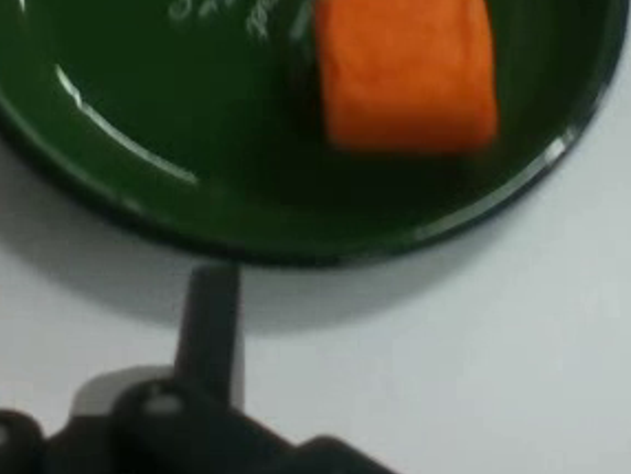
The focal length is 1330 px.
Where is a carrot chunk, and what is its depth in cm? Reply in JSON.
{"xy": [400, 25], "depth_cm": 38.2}
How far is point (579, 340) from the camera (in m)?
0.400
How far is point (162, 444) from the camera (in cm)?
12.0
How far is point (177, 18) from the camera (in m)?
0.432
